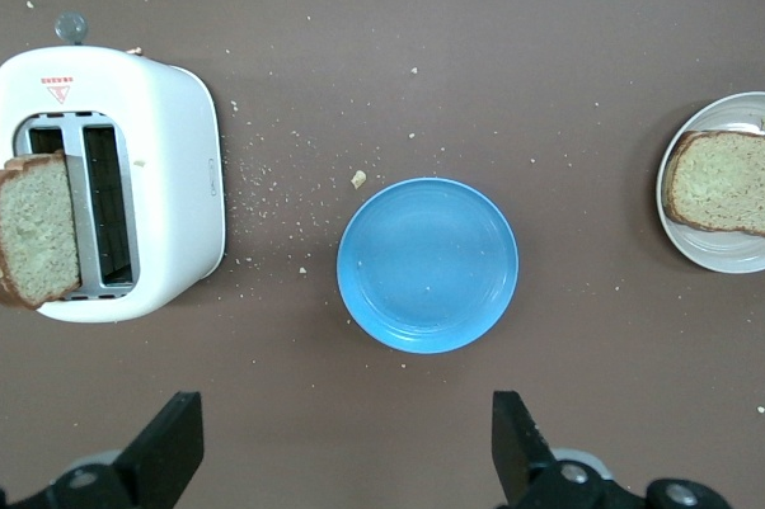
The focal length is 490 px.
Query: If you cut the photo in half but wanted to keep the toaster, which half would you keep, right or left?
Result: left
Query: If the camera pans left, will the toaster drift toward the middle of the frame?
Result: yes
